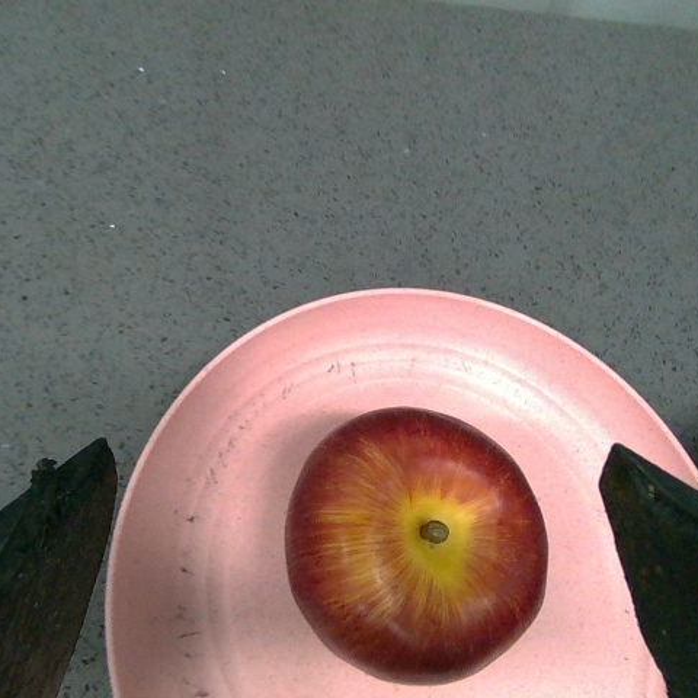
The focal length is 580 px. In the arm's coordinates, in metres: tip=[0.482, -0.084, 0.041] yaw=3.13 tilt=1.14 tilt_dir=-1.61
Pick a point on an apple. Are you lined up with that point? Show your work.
Apple: pixel (416, 541)
Going straight down, the gripper lands at: (316, 568)
Offset right in the image ≈ 0.026 m
Offset up in the image ≈ 0.005 m
Image right, in the arm's axes = (cos(yaw), sin(yaw)) = (cos(3.13), sin(3.13)) = (-1.000, 0.012)
Image up, in the arm's axes = (-sin(yaw), cos(yaw)) = (-0.012, -1.000)
Move = offset right × image right + offset up × image up = 0.026 × (-1.000, 0.012) + 0.005 × (-0.012, -1.000) = (-0.026, -0.005) m
Target = tip + move = (0.482, -0.084) + (-0.026, -0.005) = (0.456, -0.089) m
Length of the move = √((-0.026)² + (-0.005)²) = 0.026 m
Lined up (within 0.02 m)? 0.026 ≥ 0.02, so no
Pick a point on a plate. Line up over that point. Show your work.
Plate: pixel (240, 482)
Going straight down, the gripper lands at: (316, 568)
Offset right in the image ≈ -0.023 m
Offset up in the image ≈ 0.045 m
Image right, in the arm's axes = (cos(yaw), sin(yaw)) = (cos(3.13), sin(3.13)) = (-1.000, 0.012)
Image up, in the arm's axes = (-sin(yaw), cos(yaw)) = (-0.012, -1.000)
Move = offset right × image right + offset up × image up = -0.023 × (-1.000, 0.012) + 0.045 × (-0.012, -1.000) = (0.022, -0.045) m
Target = tip + move = (0.482, -0.084) + (0.022, -0.045) = (0.504, -0.129) m
Length of the move = √(0.022² + (-0.045)²) = 0.050 m
Lined up before the move (within 0.02 m)? 0.050 ≥ 0.02, so no
